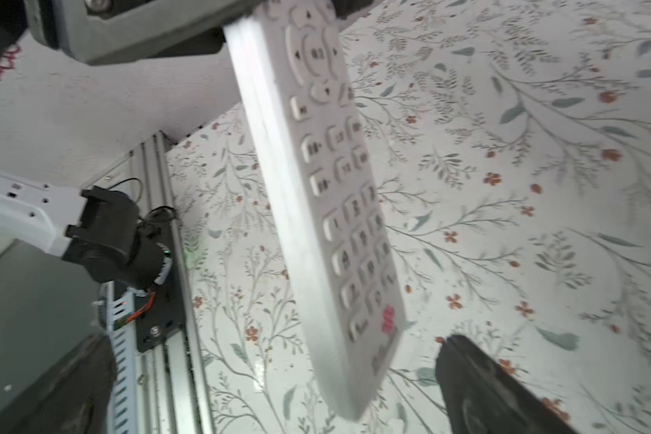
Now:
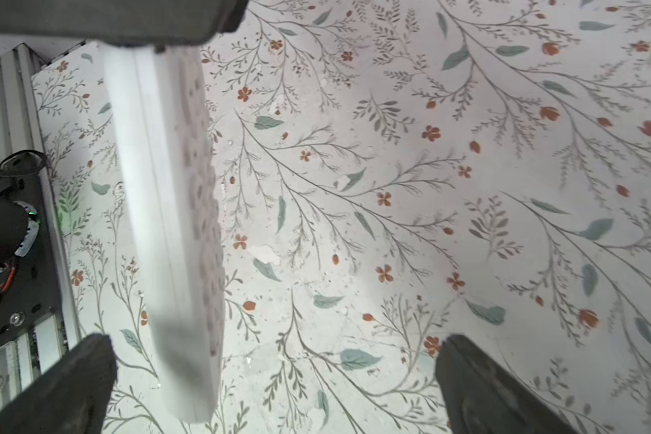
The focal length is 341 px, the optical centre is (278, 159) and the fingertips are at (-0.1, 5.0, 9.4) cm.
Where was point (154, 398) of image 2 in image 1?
[257, 400]
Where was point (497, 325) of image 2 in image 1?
[570, 350]
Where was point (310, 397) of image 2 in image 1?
[389, 408]
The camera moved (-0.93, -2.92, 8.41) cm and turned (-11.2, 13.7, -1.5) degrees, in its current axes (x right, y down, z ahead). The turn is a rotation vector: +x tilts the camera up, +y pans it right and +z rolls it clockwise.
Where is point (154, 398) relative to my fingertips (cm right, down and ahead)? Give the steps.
Same point in image 1: (257, 400)
Lens distortion: small
Corrected for the turn = (257, 400) rotated by (11.2, -13.7, 1.5) degrees = (174, 317)
Shift in y = 317 − 398 = -81 px
Pixels from centre = 317 − 159 = 158 px
Depth = (focal length × move down − pixels from centre × move ahead) ÷ shift = (341 × (-2.92) − 158 × 8.41) ÷ (-81) = (-995.72 − 1328.78) ÷ (-81) = -2324.5 ÷ (-81) = 28.7 cm
Right of the camera ≈ -10.5 cm
Down from the camera ≈ 18.8 cm
From the fingertips = (right, down, depth) − fingertips = (-10.5, 18.8, 28.7) − (-0.1, 5.0, 9.4) = (-10.4, 13.8, 19.3) cm
If I closed now, would that point be between the fingertips? no
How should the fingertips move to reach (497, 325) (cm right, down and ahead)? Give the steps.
Same point in image 1: (570, 350)
Lens distortion: small
Corrected for the turn = (570, 350) rotated by (11.2, -13.7, 1.5) degrees = (432, 255)
Shift in y = 255 − 325 = -70 px
Pixels from centre = 255 − 159 = 96 px
Depth = (focal length × move down − pixels from centre × move ahead) ÷ shift = (341 × (-2.92) − 96 × 8.41) ÷ (-70) = (-995.72 − 807.36) ÷ (-70) = -1803.08 ÷ (-70) = 25.8 cm
Right of the camera ≈ 16.6 cm
Down from the camera ≈ 11.7 cm
From the fingertips = (right, down, depth) − fingertips = (16.6, 11.7, 25.8) − (-0.1, 5.0, 9.4) = (16.7, 6.7, 16.4) cm
If I closed now, would that point be between the fingertips? no
